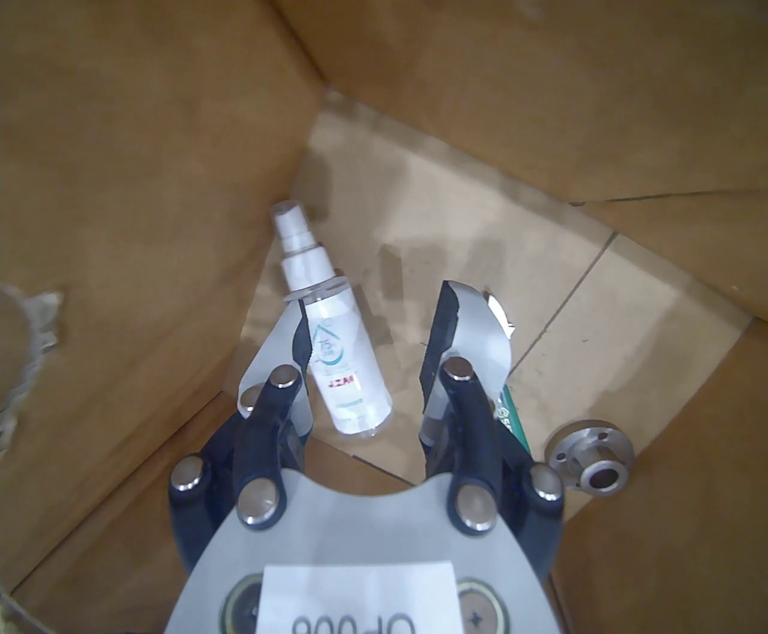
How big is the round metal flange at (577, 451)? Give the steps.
True span ≈ 5.4 cm
Edges: (547, 442), (629, 467)
Span in pixels = √((629 - 547)² + (467 - 442)²) = 86 px
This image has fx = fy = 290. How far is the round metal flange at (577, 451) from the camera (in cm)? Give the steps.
Distance from the camera = focal length × true span / span in pixels = 290 × 5.4 / 86 = 18.2 cm
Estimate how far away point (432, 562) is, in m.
0.048
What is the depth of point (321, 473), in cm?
20.3
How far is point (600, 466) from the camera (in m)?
0.176
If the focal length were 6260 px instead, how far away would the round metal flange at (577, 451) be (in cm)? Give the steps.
Distance from the camera = focal length × true span / span in pixels = 6260 × 5.4 / 86 = 393.1 cm
